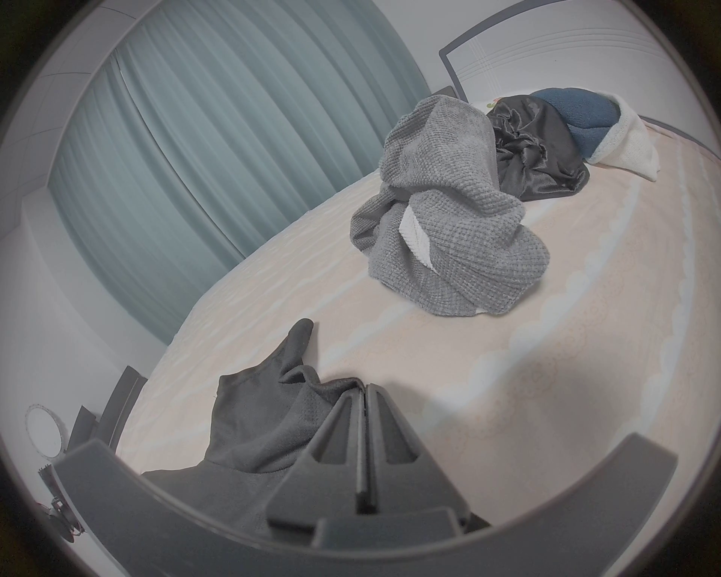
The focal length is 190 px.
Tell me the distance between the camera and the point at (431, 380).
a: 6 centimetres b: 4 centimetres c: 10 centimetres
c: 10 centimetres
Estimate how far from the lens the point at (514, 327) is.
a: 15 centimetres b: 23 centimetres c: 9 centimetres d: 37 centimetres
c: 9 centimetres
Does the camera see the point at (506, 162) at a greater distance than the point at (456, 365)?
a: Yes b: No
a: Yes
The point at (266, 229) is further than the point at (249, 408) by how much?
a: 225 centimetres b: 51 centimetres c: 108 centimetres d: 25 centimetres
c: 108 centimetres
